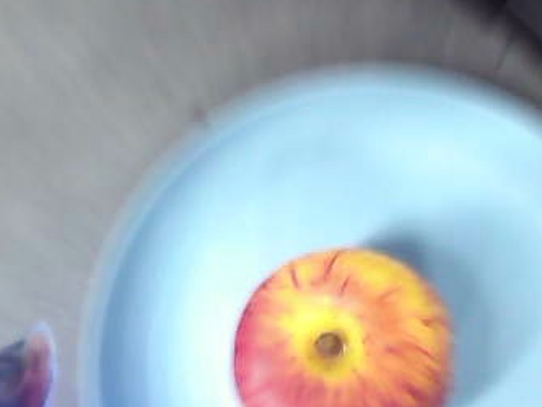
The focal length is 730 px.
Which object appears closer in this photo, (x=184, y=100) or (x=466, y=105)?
(x=466, y=105)

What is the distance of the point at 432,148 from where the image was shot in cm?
26.7

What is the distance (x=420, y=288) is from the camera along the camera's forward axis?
20.8cm

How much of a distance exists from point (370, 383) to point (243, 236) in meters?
0.092

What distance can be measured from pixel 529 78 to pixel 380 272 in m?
0.114

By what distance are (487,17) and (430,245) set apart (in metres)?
0.090

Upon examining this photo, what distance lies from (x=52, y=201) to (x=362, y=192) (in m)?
0.123

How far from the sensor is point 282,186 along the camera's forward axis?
0.275 metres

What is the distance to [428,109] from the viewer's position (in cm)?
26.1

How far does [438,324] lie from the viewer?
0.205 meters

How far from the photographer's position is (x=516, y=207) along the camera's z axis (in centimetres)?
26.2

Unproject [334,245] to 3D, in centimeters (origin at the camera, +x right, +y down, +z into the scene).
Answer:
(2.4, 1.6, 27.3)

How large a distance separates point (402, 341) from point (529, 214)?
0.296 feet

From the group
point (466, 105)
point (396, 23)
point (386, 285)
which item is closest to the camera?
point (386, 285)

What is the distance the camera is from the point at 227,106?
0.290 m

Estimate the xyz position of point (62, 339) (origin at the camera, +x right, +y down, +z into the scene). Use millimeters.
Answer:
(-80, 53, 289)

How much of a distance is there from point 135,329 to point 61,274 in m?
0.043

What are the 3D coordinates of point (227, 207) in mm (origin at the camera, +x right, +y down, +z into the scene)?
(-16, 2, 275)

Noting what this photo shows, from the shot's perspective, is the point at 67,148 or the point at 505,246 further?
the point at 67,148

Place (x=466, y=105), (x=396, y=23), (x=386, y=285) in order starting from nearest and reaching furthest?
(x=386, y=285), (x=466, y=105), (x=396, y=23)

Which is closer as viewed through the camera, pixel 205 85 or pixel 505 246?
pixel 505 246

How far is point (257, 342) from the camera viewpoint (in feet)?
0.692

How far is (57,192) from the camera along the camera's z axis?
0.978 ft
